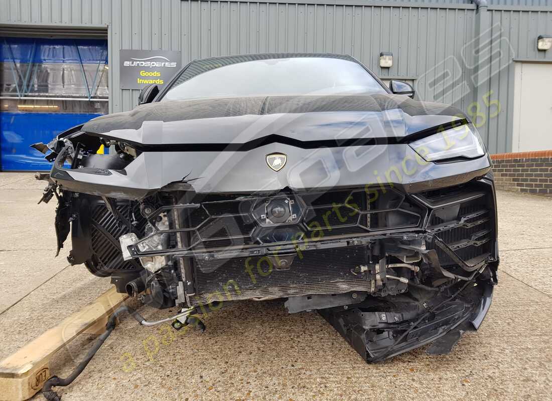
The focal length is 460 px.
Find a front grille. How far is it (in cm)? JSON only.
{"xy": [300, 221], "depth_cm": 184.8}
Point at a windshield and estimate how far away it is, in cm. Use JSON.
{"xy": [279, 78], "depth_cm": 301.2}
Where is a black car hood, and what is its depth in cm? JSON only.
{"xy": [263, 133], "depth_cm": 185.4}
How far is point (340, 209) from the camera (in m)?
1.897
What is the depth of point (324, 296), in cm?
206.3
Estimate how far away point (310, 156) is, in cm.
184.0
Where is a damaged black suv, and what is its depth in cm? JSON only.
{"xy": [288, 199], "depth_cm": 184.8}
